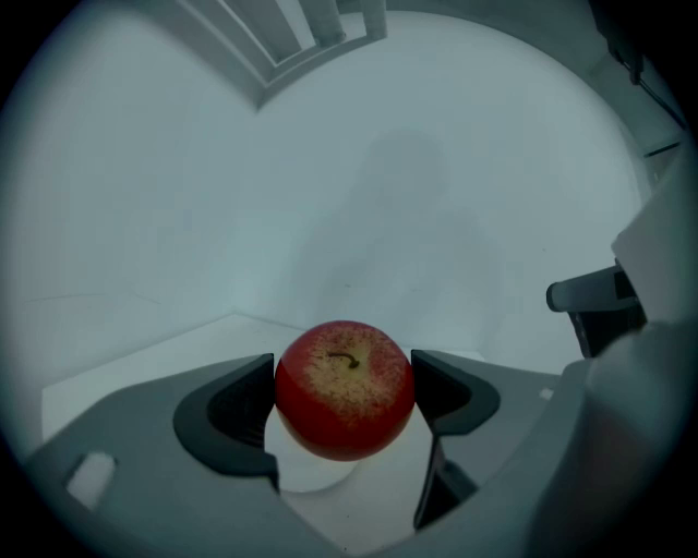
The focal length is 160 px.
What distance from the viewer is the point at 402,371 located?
84 mm

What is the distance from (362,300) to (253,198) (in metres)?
0.466

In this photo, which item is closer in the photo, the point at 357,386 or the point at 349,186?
the point at 357,386

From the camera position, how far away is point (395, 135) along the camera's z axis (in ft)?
1.216

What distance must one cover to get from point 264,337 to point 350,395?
0.422 metres

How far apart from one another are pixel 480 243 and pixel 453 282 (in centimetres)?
13.1

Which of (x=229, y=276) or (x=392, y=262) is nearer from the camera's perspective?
(x=392, y=262)

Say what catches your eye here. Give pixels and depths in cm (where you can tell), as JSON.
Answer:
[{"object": "white plate", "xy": [317, 477]}, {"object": "apple", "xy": [345, 387], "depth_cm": 7.0}]

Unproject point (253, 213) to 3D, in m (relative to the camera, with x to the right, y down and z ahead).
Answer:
(-0.302, -0.205, 0.462)

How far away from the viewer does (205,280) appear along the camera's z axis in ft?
1.348

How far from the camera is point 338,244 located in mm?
430

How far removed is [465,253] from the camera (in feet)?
1.234

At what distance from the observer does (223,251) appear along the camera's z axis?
1.526 ft

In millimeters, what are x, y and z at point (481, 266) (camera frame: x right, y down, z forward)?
(354, -29, 370)

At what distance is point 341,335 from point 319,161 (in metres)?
0.496

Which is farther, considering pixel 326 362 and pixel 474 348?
pixel 474 348

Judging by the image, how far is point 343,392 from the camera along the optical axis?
0.068m

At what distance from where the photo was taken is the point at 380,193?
0.399 meters
